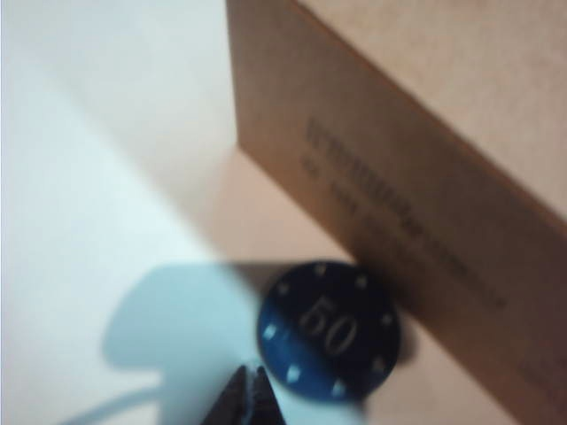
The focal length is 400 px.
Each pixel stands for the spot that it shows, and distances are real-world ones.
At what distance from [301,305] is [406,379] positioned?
0.033 meters

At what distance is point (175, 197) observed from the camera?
0.394 ft

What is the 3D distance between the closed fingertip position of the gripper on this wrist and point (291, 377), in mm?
12

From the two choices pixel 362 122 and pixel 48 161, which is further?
pixel 48 161

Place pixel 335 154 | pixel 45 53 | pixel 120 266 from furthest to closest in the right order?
1. pixel 45 53
2. pixel 120 266
3. pixel 335 154

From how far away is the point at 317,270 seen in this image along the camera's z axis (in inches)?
4.43

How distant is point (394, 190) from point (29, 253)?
99 mm

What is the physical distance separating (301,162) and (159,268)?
0.050m

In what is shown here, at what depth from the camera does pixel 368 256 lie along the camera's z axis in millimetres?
108

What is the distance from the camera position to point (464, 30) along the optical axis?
63mm

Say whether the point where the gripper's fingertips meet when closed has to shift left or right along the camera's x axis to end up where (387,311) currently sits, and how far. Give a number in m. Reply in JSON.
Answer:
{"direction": "right", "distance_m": 0.036}

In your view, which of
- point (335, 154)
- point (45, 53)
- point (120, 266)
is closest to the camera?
point (335, 154)

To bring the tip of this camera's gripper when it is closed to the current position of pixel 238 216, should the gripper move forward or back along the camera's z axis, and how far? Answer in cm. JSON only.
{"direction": "forward", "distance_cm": 2.3}

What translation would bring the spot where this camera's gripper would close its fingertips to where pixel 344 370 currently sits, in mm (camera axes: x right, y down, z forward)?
(23, 3, 7)

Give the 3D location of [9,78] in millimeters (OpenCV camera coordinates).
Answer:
(-91, -43, 131)

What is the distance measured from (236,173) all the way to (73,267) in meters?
0.052

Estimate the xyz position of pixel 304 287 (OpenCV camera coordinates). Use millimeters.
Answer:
(4, 21, 110)

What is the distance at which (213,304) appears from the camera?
11.0 cm

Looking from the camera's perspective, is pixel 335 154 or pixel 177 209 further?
pixel 177 209

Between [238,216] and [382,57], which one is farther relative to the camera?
[238,216]

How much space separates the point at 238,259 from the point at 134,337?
0.034 metres

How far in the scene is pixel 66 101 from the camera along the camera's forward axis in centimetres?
13.0

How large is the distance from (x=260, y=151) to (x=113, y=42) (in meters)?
0.070

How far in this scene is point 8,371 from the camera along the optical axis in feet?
0.331

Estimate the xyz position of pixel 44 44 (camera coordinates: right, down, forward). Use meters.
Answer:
(-0.083, -0.057, 0.137)

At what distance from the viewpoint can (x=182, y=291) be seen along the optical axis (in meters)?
0.110

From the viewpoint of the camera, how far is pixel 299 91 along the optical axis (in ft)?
0.267
